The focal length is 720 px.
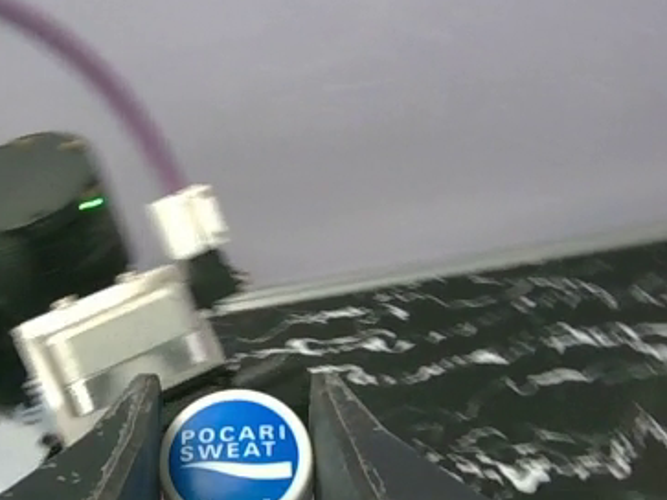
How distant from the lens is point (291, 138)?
2.326ft

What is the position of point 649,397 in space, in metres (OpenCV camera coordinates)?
(0.286, 0.136, 0.685)

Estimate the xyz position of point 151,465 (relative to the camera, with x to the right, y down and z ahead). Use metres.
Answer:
(-0.031, 0.036, 0.117)

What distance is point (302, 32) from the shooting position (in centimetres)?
63.4

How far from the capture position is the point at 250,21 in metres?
0.62

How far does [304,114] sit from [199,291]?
50.8 centimetres

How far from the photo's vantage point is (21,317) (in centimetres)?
27.5

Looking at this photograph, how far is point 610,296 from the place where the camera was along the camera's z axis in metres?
0.77

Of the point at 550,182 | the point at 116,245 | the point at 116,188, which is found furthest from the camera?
the point at 550,182

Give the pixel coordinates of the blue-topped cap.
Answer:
[236,456]

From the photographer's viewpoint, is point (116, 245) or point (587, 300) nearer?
point (116, 245)

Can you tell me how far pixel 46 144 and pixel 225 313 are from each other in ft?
1.70

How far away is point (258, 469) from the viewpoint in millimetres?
122

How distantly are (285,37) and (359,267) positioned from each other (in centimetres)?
30.3

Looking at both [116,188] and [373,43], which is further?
[116,188]

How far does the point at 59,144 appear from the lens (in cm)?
26.5

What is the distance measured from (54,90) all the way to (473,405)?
1.565 ft

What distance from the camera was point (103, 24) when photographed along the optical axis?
0.59 m
